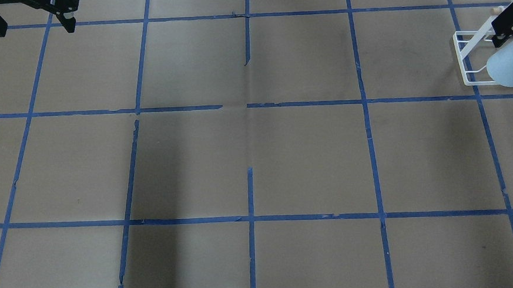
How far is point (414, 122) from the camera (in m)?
0.85
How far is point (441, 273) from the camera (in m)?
0.73
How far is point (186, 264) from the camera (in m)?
0.76
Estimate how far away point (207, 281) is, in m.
0.74
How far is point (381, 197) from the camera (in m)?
0.79
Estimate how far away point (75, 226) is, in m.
0.80
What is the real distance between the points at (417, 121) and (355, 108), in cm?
12.7
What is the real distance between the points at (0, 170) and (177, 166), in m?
0.37
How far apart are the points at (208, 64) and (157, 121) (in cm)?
17.7
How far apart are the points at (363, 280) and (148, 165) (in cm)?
46.2
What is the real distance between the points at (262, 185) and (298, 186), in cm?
7.0
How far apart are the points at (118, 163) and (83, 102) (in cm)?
17.0
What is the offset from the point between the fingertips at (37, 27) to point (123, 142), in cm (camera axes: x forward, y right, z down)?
33.2, 1.7, 17.4
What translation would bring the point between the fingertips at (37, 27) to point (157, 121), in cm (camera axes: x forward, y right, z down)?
34.5, 8.7, 13.1
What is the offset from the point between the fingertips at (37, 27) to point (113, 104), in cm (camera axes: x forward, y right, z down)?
36.8, -1.3, 9.4
